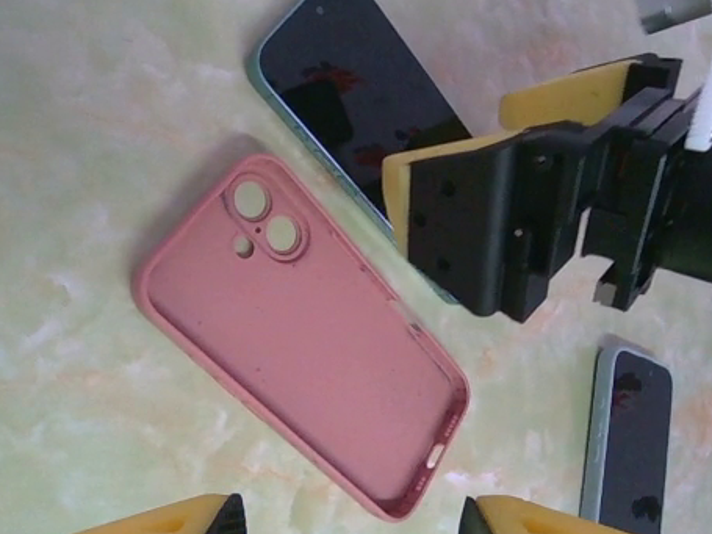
Determine whether the spot at (393, 61) is positioned at a distance of less than 10 centimeters from the camera. Answer: no
Which object lies further away from the lens, the pink case at (302, 332) or the counter at (5, 154)? Answer: the pink case
Work out whether the spot at (686, 185) or the spot at (359, 357) is the more distant one. Answer: the spot at (359, 357)
